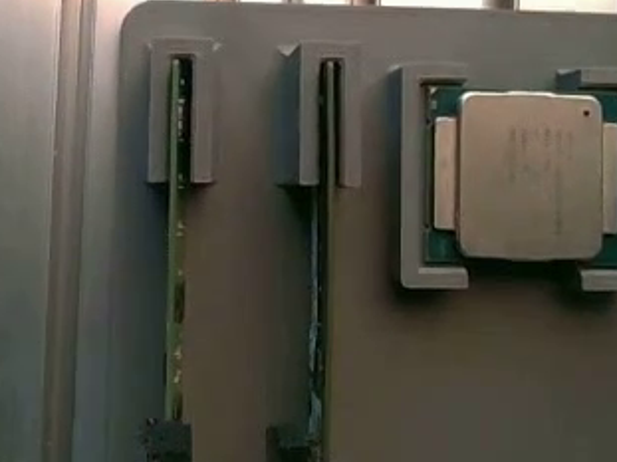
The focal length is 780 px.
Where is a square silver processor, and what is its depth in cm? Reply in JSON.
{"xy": [532, 147], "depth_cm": 19.9}
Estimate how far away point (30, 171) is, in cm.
21.6
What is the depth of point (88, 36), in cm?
22.1
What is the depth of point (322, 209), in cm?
18.8
